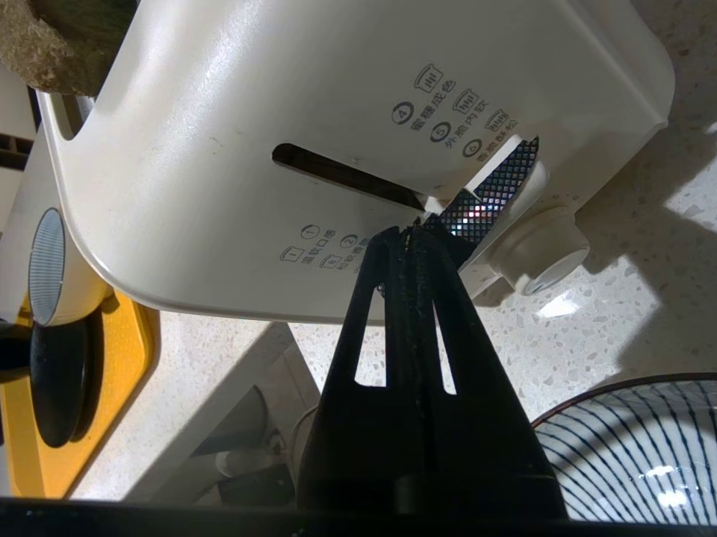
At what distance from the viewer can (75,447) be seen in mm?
512

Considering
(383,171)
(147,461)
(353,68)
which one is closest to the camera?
(353,68)

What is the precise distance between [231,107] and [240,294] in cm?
5.5

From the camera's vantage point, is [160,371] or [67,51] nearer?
[67,51]

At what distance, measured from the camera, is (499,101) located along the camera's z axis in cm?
11.5

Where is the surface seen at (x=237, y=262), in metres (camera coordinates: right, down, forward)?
(-0.030, -0.001, 0.119)

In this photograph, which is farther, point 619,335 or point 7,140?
point 7,140

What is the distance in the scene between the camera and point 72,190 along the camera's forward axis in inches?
4.67

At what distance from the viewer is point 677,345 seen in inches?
6.70

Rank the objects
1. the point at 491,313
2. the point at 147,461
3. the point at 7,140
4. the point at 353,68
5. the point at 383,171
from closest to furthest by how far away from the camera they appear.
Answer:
1. the point at 353,68
2. the point at 383,171
3. the point at 491,313
4. the point at 147,461
5. the point at 7,140

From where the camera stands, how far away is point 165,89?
0.091 metres

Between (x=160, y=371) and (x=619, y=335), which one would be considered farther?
(x=160, y=371)

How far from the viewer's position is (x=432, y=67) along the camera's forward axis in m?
0.099

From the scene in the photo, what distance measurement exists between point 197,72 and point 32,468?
2.193ft

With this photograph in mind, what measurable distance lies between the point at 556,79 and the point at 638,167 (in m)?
0.086

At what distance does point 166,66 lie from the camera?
0.089m

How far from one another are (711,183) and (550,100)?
0.086 meters

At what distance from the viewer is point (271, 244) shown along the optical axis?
11.9cm

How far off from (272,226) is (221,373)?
0.871ft

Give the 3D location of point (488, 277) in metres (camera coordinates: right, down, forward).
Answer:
(0.050, 0.003, 0.183)

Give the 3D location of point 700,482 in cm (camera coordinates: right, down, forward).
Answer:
(11.3, 7.1, 15.8)

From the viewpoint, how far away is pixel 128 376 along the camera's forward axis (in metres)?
0.433

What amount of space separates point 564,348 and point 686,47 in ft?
0.393
